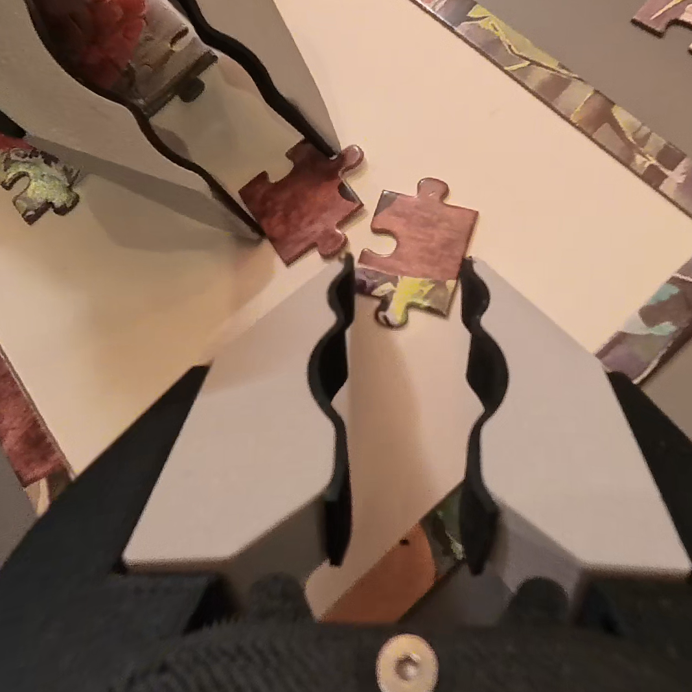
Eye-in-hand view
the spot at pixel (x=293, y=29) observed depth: 19 cm
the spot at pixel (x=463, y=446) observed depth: 14 cm
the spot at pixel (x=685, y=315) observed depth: 13 cm
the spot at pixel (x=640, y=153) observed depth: 14 cm
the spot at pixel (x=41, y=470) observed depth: 18 cm
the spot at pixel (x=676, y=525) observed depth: 6 cm
